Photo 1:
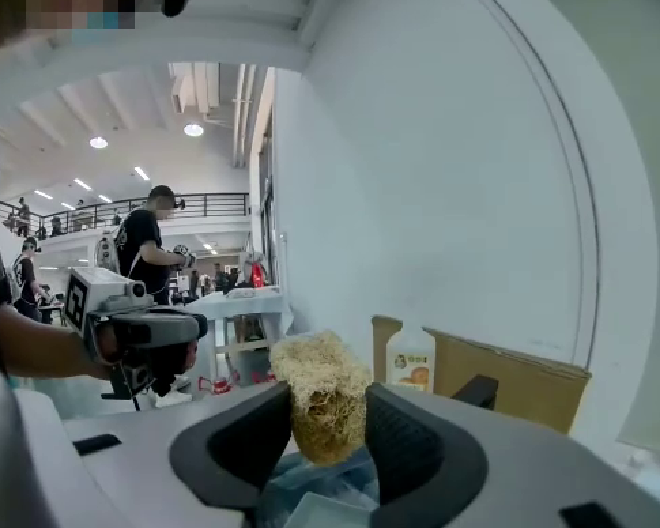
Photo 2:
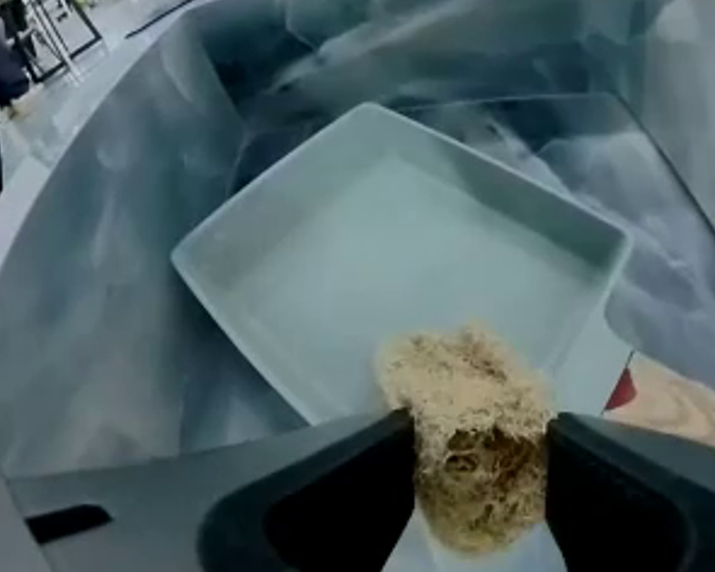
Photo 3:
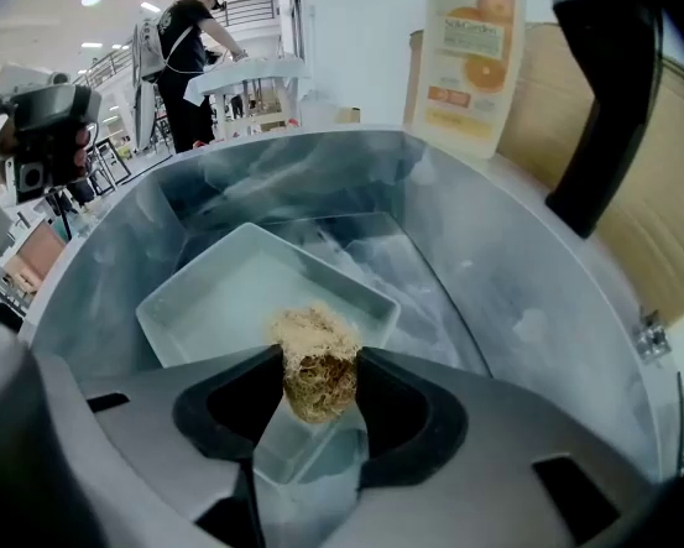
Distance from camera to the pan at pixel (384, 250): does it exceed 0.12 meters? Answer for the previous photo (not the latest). Yes
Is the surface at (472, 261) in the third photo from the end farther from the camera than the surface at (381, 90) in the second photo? Yes
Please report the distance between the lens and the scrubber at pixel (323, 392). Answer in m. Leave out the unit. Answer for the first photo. 0.090
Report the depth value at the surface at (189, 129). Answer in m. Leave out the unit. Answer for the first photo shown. 4.613
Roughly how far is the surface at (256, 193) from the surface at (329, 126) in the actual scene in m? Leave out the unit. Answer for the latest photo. 0.133
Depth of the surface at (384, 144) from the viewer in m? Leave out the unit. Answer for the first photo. 0.646
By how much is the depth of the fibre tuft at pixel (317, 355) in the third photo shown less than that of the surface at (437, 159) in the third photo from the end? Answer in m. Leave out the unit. 0.380
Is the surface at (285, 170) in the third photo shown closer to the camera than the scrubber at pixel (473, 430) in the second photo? No
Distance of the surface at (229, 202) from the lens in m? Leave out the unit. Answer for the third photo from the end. 6.429
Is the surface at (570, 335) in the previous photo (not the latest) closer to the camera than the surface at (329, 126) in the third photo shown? Yes
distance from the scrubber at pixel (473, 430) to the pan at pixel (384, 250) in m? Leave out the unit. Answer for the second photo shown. 0.146
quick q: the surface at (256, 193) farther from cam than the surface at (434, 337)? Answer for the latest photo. Yes
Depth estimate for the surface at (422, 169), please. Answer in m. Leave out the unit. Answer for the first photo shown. 0.513
